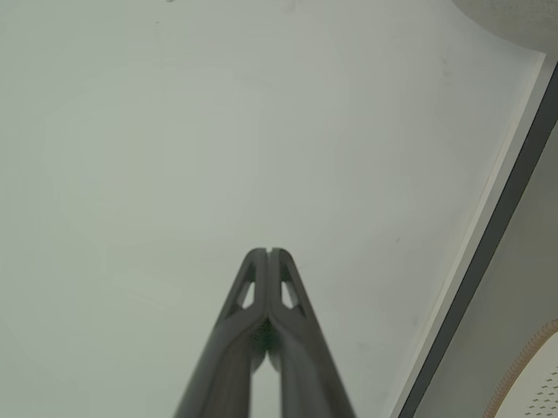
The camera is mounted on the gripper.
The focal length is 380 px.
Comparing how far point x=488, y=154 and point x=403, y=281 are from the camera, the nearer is point x=488, y=154.
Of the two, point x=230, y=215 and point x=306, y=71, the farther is point x=230, y=215.
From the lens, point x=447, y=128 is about 588 millimeters away.
